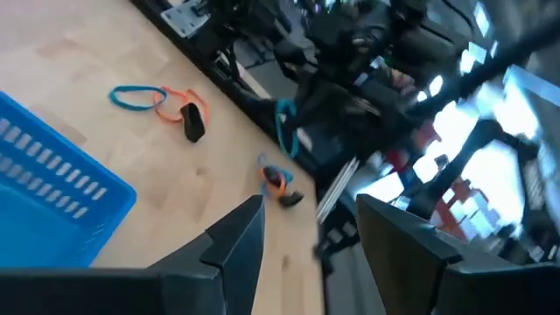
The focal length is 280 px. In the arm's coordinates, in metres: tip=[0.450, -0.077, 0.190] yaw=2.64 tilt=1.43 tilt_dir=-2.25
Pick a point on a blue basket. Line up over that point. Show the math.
Blue basket: pixel (66, 200)
Going straight down, the gripper lands: below the image
Offset right in the image ≈ -0.059 m
Offset up in the image ≈ 0.077 m
Image right, in the arm's axes = (cos(yaw), sin(yaw)) = (cos(2.64), sin(2.64)) = (-0.877, 0.481)
Image up, in the arm's axes = (-sin(yaw), cos(yaw)) = (-0.481, -0.877)
Move = offset right × image right + offset up × image up = -0.059 × (-0.877, 0.481) + 0.077 × (-0.481, -0.877) = (0.015, -0.096) m
Goal = tip + move = (0.450, -0.077) + (0.015, -0.096) = (0.465, -0.173) m
Length of the move = √(0.015² + (-0.096)²) = 0.097 m
Already lined up (within 0.02 m)? 0.097 ≥ 0.02, so no
